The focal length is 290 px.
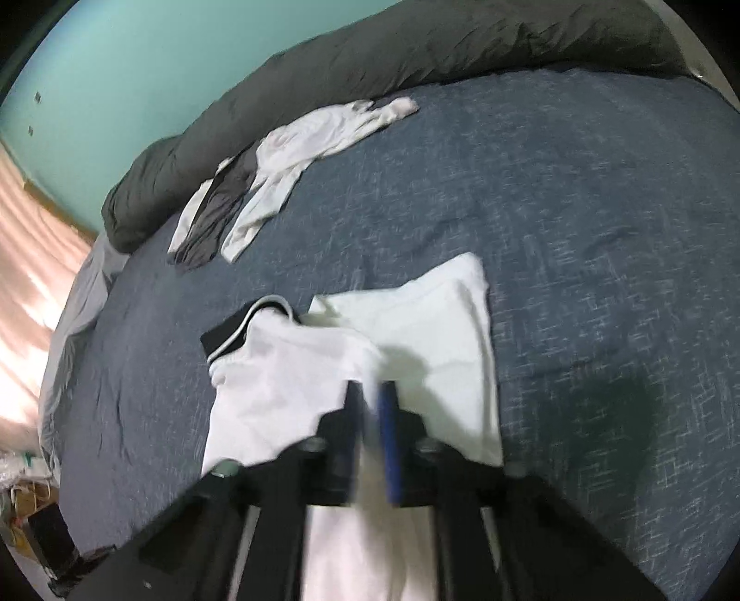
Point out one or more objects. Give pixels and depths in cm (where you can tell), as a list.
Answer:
- white garment (287, 379): 17.5 cm
- curtain (28, 278)

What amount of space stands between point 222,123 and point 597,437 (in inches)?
30.91

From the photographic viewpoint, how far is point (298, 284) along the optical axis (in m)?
0.263

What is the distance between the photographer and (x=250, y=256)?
0.334m

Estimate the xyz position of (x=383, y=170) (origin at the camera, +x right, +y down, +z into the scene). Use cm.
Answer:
(1.6, -17.1, 30.3)

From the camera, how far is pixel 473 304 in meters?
0.165

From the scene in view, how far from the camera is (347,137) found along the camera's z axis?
0.388 meters

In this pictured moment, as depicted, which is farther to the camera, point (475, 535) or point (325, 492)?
point (325, 492)

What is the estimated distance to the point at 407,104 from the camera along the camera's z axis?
35.9cm

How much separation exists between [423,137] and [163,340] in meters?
0.472

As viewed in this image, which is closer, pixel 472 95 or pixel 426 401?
pixel 426 401

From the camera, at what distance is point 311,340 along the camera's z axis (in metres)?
0.169

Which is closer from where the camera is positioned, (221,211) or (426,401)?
(426,401)

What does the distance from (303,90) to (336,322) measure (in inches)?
19.76

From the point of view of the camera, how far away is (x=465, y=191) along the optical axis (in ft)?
0.754

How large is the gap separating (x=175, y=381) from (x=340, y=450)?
0.309m

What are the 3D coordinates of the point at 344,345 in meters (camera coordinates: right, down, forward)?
(-0.014, 0.016, 0.159)

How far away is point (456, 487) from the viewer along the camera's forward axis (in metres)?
0.062
